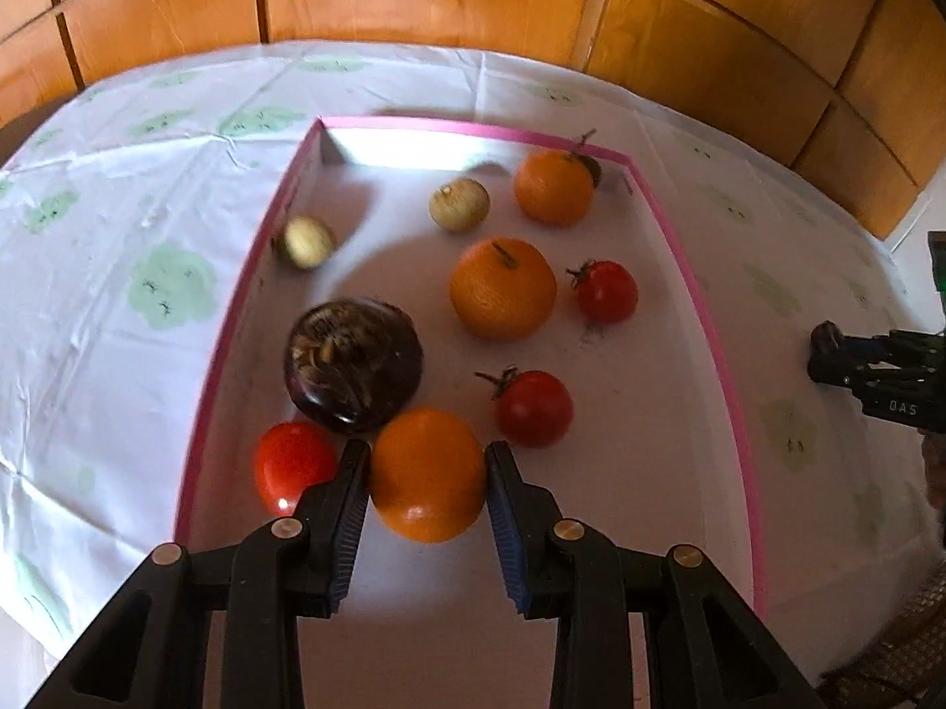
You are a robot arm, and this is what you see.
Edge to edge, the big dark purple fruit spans 5 cm.
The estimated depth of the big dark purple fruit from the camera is 12 cm.
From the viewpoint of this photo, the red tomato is 11 cm away.
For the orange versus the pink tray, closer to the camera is the orange.
